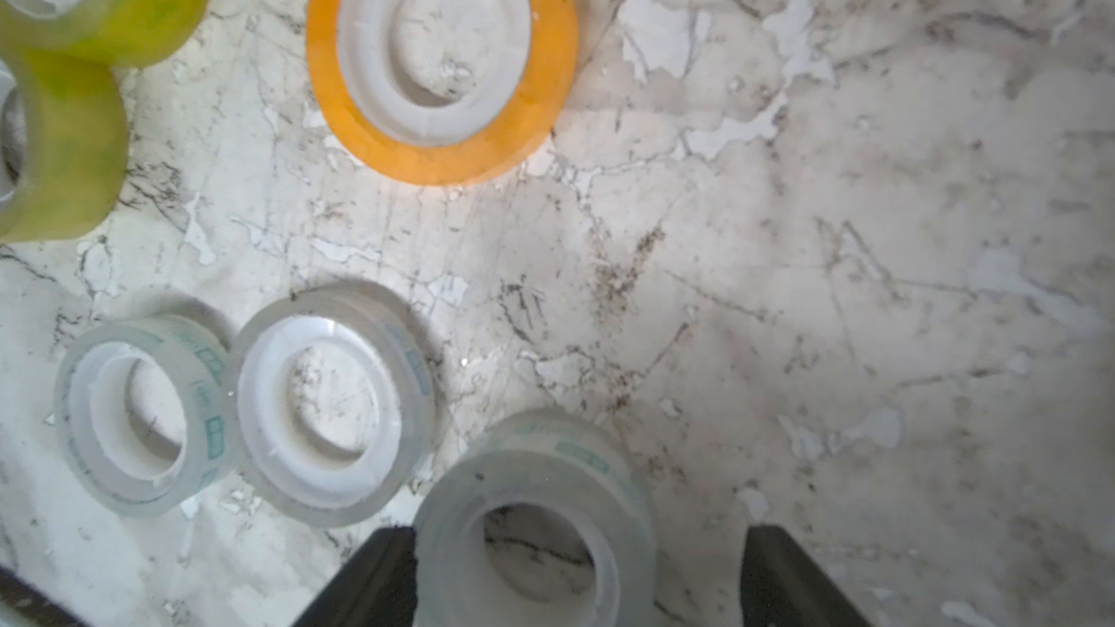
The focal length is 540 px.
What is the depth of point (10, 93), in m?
0.133
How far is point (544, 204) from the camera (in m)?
0.108
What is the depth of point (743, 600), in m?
0.096
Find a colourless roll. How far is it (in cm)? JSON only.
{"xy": [135, 469], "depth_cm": 12.8}
